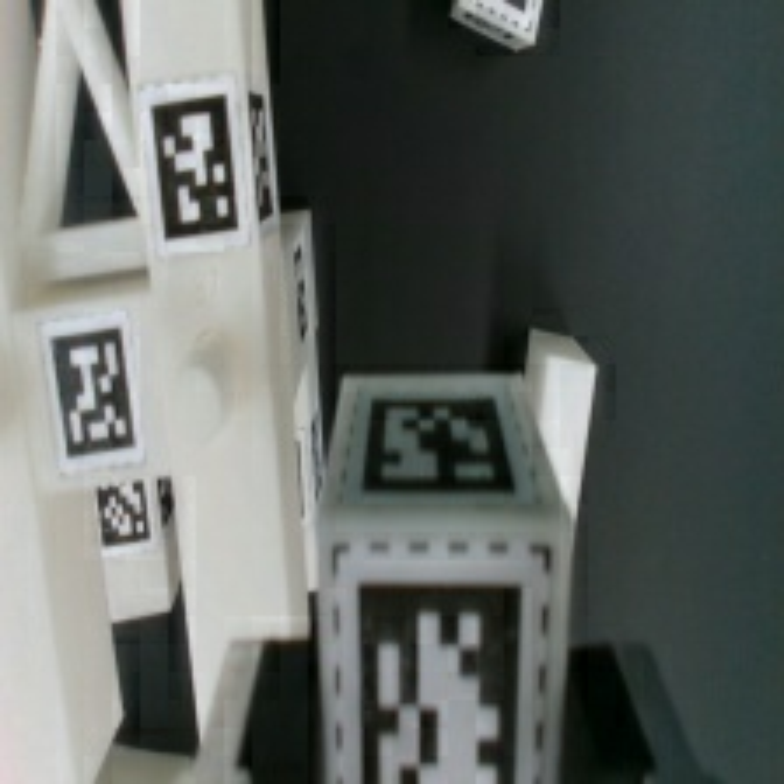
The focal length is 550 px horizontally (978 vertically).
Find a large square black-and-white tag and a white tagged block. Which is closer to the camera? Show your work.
Large square black-and-white tag: pixel (92, 362), depth: about 15.6 cm
White tagged block: pixel (558, 386), depth: about 23.3 cm
Comparison: 15.6 < 23.3
Answer: large square black-and-white tag
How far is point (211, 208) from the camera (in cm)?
14.9
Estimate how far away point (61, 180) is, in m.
0.165
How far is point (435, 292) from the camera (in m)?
0.256
